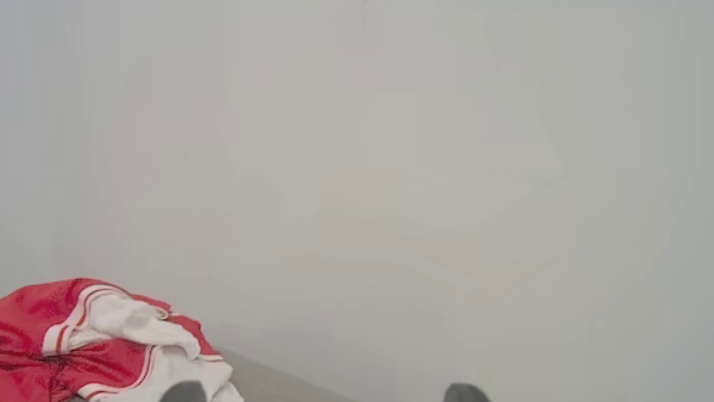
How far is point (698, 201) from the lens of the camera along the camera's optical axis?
0.496 m

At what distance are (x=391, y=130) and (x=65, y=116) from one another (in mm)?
548

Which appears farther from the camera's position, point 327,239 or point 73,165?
point 73,165

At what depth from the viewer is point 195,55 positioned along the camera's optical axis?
73.6 cm

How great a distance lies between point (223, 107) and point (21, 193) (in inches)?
19.03

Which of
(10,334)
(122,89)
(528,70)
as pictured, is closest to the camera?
(10,334)

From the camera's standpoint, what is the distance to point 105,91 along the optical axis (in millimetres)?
838

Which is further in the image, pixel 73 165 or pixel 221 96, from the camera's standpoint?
pixel 73 165

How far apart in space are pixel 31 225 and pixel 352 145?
668mm

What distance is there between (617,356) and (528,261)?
0.114 m

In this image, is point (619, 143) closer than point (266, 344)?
Yes

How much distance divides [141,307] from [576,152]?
387mm

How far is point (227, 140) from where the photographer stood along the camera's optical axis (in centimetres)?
72.7

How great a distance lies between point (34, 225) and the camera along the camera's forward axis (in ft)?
3.307

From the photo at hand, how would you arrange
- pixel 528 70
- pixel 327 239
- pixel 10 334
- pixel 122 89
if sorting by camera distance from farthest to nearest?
pixel 122 89
pixel 327 239
pixel 528 70
pixel 10 334

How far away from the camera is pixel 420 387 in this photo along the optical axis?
640 millimetres

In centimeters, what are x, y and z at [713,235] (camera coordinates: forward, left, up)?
(49.3, -27.9, -2.9)

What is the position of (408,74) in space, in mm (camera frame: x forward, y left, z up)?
(601, -47, 116)

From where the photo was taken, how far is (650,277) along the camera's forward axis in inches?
20.41

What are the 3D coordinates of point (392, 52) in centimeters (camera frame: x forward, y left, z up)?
(60.6, -3.3, 13.7)

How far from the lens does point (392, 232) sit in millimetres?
631

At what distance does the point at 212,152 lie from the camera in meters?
0.744

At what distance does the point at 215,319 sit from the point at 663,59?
580 millimetres
